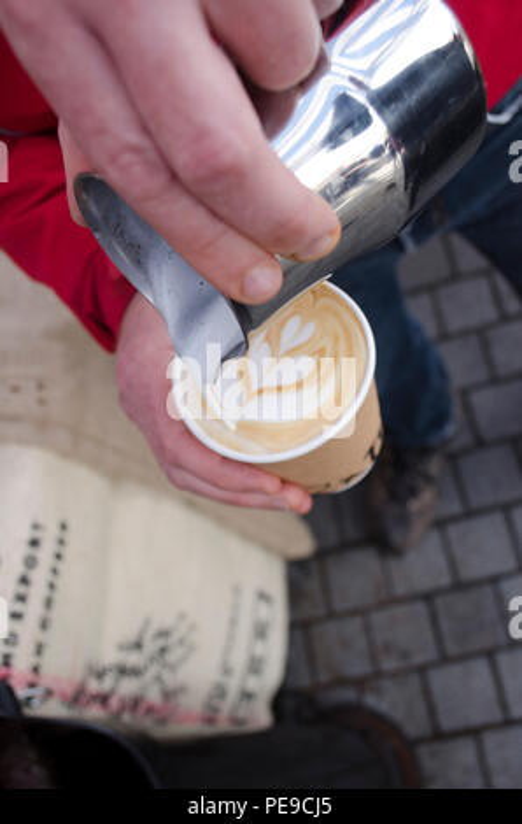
- I'm wondering whether the paper coffee cup near column 333, row 442 is less wide than 6 cm.
= no
- Looking at the cup rim, how wide is it in cm? Digits only.
= 7.5
- What depth would a depth sensor at the camera report for the paper coffee cup near column 333, row 442 in cm? Digits only.
= 45.3
